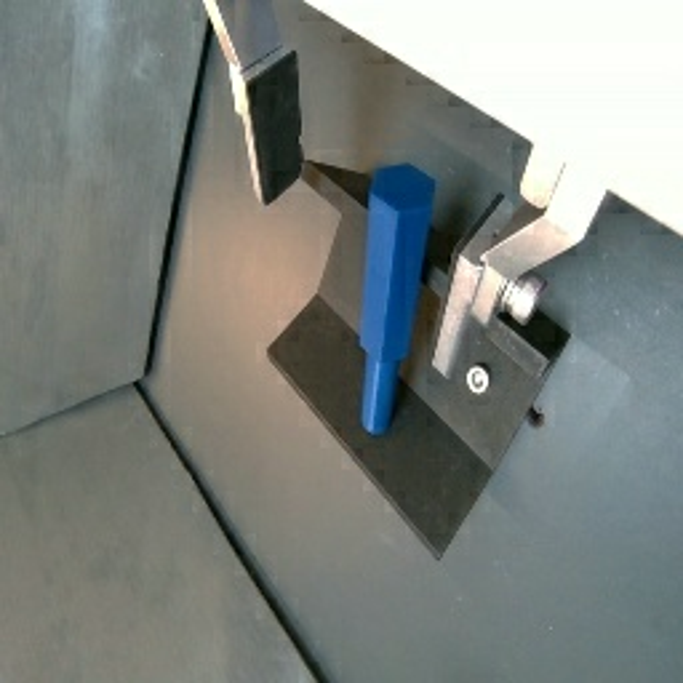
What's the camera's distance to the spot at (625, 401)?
0.166 m
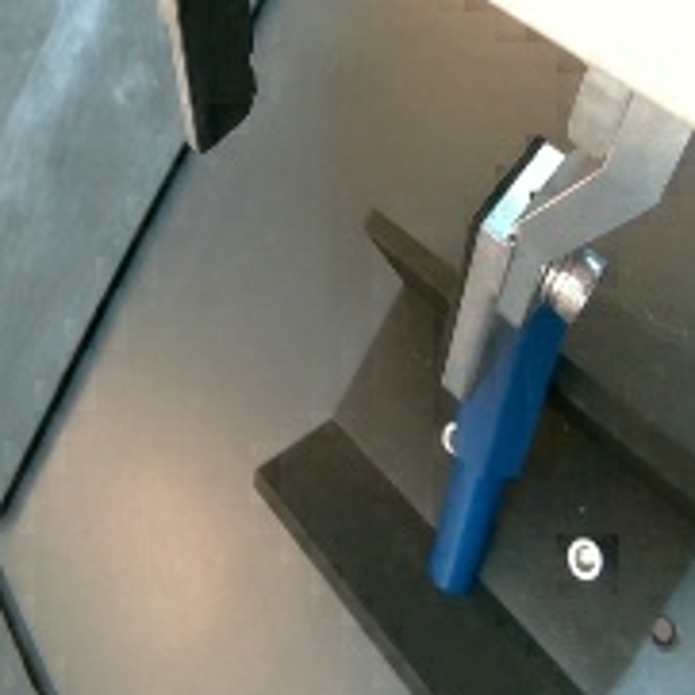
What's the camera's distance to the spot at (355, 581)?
0.197 m
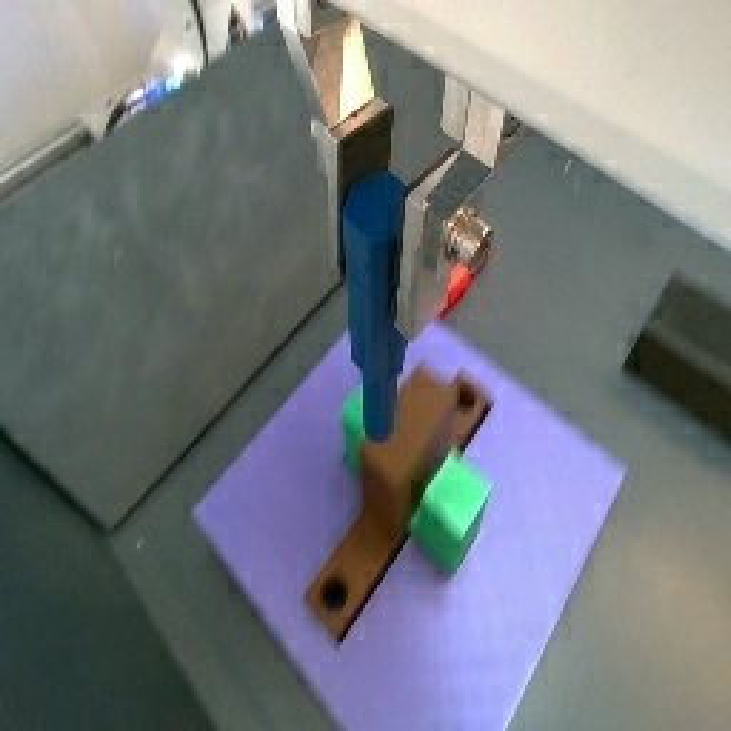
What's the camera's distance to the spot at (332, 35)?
0.116 m
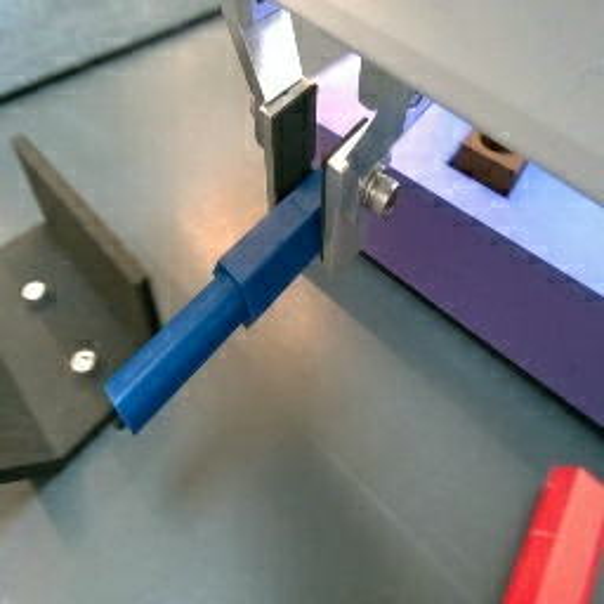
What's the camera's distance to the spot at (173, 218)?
0.247 m
